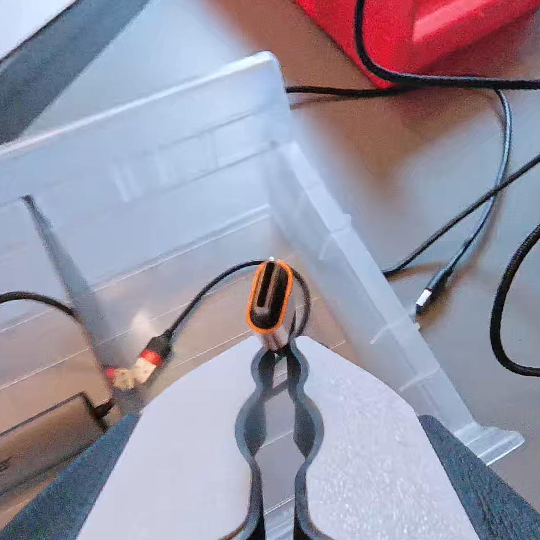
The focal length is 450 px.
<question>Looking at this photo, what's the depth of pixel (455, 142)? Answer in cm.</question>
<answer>36.4</answer>
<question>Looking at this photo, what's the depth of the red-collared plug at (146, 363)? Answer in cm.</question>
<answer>26.7</answer>
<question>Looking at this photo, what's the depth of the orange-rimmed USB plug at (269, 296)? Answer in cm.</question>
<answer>11.0</answer>
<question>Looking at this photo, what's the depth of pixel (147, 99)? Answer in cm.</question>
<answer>23.7</answer>
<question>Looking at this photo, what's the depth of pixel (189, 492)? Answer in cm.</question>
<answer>7.1</answer>
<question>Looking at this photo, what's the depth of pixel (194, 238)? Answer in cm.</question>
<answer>31.9</answer>
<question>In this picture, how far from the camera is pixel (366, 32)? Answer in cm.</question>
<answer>36.2</answer>
